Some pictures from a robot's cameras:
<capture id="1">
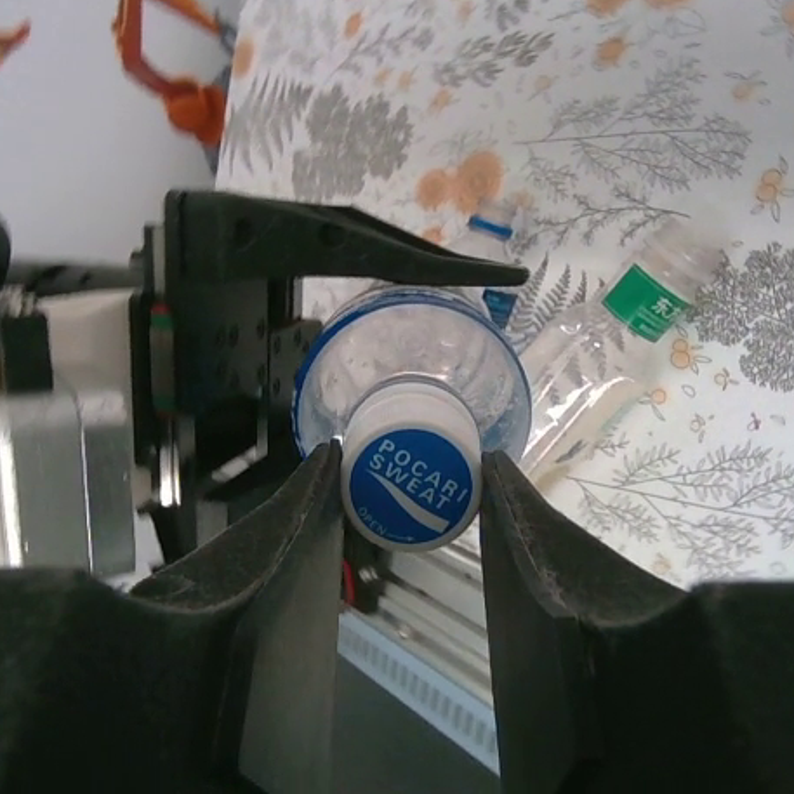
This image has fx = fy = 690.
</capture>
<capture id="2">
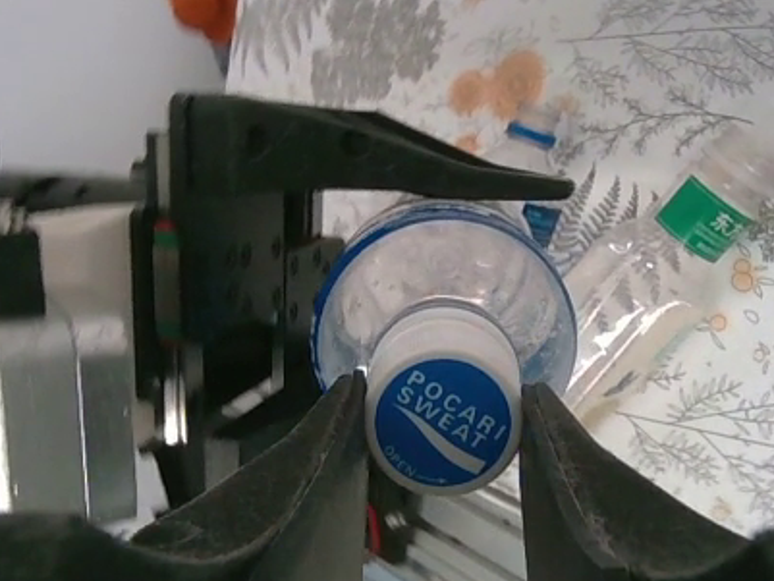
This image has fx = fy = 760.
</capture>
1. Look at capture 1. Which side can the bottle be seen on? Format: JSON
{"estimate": "right"}
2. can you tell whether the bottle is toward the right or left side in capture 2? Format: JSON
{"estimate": "right"}
